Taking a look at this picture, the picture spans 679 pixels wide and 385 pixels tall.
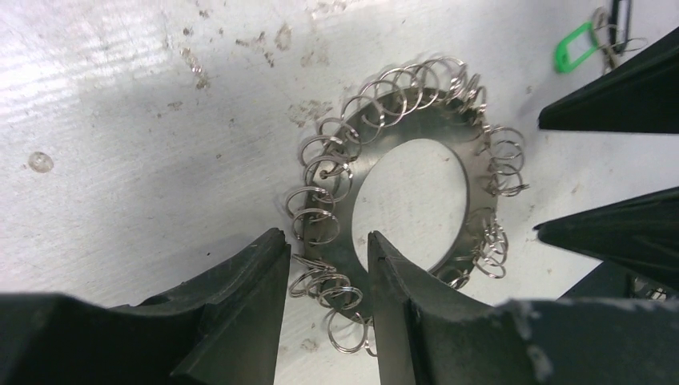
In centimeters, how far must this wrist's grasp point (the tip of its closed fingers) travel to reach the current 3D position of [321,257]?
3.3

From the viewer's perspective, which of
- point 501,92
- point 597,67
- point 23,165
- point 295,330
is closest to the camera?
point 23,165

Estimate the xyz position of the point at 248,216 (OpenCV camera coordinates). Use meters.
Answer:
(-0.040, 0.009, 0.156)

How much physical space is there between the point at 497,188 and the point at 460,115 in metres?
0.063

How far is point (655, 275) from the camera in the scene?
156mm

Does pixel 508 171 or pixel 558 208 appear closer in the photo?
pixel 508 171

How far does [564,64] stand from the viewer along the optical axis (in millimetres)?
236

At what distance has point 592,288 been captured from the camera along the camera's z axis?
0.336 meters

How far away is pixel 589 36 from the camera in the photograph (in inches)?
9.63

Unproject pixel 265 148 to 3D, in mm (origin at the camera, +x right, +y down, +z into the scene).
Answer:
(-32, -21, 153)

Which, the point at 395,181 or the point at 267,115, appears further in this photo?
the point at 395,181

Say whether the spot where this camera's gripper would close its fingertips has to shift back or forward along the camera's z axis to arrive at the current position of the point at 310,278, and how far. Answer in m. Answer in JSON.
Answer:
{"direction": "forward", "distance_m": 0.029}

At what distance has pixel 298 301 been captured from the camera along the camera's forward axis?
0.586 feet

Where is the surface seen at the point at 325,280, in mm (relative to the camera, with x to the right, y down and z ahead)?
(-6, 44, 183)

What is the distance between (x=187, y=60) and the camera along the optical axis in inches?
5.15

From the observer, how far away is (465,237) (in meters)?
0.229

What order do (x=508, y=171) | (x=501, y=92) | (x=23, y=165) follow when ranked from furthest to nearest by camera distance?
1. (x=508, y=171)
2. (x=501, y=92)
3. (x=23, y=165)

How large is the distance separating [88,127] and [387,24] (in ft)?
0.444

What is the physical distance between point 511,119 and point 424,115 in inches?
2.95

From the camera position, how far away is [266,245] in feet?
0.393

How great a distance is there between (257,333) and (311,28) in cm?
12.4

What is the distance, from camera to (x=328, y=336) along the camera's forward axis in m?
0.193

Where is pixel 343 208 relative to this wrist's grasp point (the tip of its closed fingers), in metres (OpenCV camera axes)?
(0.008, -0.011, 0.029)

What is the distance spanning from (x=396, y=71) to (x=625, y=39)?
0.217 metres

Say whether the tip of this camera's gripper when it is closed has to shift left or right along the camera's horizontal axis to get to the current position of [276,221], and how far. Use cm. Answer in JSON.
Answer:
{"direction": "left", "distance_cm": 2.3}

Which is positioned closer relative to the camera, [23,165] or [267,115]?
[23,165]

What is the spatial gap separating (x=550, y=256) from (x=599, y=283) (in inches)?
4.13
